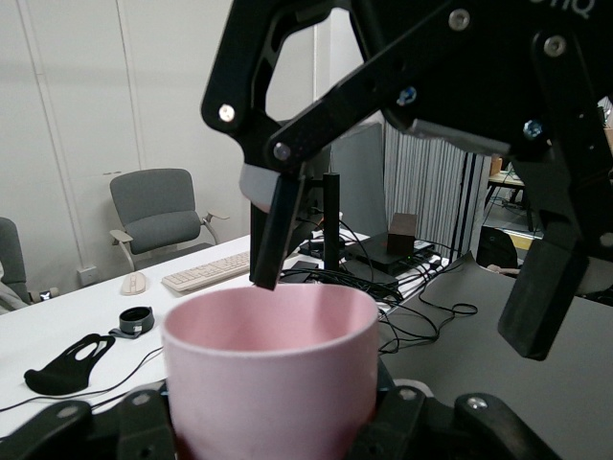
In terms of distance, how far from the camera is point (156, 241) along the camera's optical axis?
6.631 ft

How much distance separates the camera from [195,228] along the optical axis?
7.134ft

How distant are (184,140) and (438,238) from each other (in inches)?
64.89

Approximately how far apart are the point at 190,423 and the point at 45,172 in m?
2.151

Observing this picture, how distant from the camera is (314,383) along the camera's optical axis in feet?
0.315

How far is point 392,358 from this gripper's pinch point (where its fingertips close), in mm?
653

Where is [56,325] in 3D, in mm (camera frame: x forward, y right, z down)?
(880, -606, 219)

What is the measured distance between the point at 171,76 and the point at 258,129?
233.2 cm

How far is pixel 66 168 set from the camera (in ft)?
6.122

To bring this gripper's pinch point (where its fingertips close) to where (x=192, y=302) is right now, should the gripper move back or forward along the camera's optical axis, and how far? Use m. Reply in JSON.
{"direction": "back", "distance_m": 0.028}

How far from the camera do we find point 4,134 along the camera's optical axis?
1662 mm

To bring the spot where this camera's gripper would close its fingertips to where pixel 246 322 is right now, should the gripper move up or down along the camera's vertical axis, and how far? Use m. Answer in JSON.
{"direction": "up", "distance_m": 0.026}

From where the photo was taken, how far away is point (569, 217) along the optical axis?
13.2 centimetres

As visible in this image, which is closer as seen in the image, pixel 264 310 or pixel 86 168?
pixel 264 310

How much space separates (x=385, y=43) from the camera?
0.395ft

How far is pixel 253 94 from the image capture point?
0.131 meters

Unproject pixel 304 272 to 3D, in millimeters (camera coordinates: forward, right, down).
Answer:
(937, -14, 97)

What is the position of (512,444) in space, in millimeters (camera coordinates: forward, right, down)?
(89, 49, 51)

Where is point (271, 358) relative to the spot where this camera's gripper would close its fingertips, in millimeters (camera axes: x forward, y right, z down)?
(-69, 1, -30)

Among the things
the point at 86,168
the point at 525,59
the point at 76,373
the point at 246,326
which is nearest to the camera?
the point at 525,59

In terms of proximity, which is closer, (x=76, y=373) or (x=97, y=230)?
(x=76, y=373)

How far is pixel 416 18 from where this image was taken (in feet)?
0.385

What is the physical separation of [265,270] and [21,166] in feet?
6.903

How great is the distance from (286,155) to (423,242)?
47.09 inches

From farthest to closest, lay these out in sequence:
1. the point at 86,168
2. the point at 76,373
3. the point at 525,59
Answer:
the point at 86,168 > the point at 76,373 > the point at 525,59

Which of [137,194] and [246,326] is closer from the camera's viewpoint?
[246,326]

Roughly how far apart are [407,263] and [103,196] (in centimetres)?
171.6
